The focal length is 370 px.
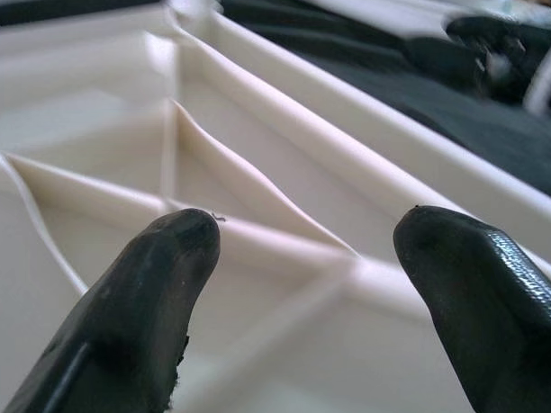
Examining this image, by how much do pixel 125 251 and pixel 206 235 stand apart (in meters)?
0.024

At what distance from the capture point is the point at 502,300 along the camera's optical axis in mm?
61

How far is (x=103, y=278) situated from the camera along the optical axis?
6.3 cm

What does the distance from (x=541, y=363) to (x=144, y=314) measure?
2.46 inches

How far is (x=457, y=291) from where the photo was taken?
74 mm

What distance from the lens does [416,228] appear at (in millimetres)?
91

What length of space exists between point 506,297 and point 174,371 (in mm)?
64

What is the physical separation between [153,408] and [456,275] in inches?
2.48

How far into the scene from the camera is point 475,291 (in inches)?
2.67

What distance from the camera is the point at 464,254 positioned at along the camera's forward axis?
0.072m

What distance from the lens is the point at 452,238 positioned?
0.251 feet

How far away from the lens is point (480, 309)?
67 mm

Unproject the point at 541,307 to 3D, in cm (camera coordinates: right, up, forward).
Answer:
(4.2, -1.6, 5.7)

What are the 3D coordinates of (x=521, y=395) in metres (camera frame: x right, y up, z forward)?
(0.039, -0.030, 0.058)
